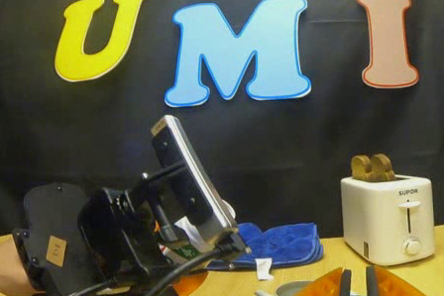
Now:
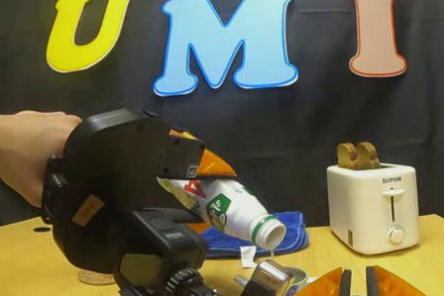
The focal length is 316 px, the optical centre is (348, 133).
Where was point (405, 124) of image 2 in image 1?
[418, 135]
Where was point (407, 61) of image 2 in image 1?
[420, 72]
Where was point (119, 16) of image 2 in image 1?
[129, 25]
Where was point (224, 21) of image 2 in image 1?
[236, 31]
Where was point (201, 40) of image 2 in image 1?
[213, 50]
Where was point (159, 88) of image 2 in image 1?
[170, 99]
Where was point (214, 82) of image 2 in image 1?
[226, 93]
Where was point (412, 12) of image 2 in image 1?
[424, 22]
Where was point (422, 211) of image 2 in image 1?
[437, 222]
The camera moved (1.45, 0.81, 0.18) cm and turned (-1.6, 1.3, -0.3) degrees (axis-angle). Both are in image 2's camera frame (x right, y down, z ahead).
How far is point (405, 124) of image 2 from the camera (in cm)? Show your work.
In image 1: (418, 135)
Lens distortion: small
Corrected for the turn = (418, 135) rotated by (1.6, -1.3, 0.3) degrees = (411, 127)
Shift in x = 411 - 405 = 6 px, too small to triangulate
Estimated depth ~ 79.2 cm
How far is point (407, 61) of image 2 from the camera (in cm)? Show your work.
In image 1: (420, 72)
Lens distortion: too large to triangulate
Estimated depth ~ 81.1 cm
